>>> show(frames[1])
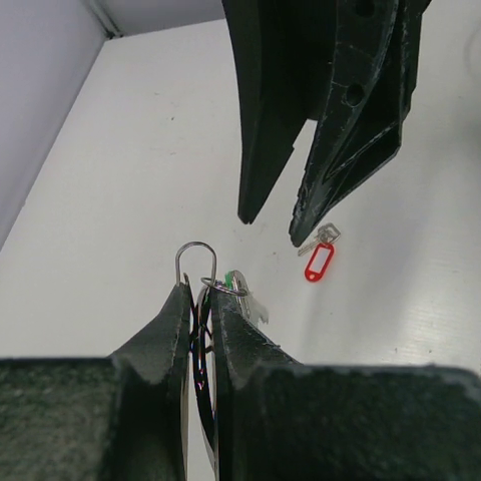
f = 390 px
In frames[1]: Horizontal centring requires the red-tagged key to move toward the left.
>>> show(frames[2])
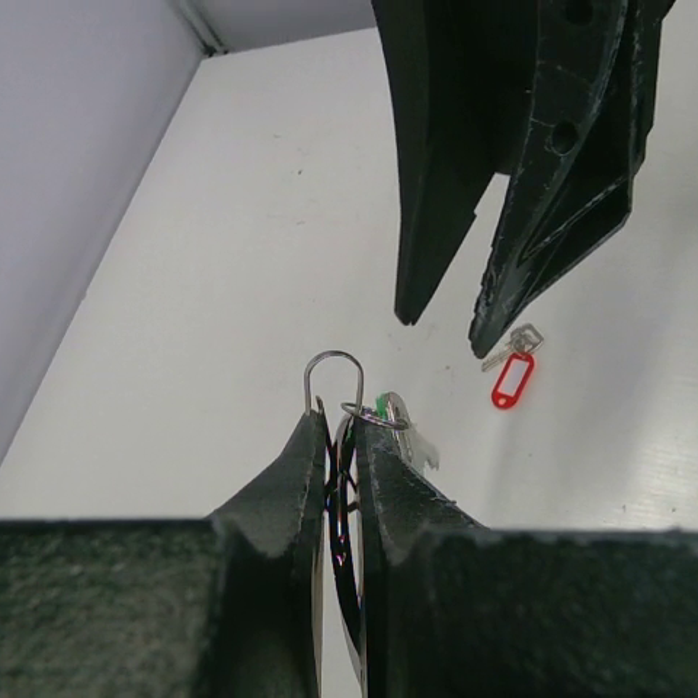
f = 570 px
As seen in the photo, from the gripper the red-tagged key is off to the right.
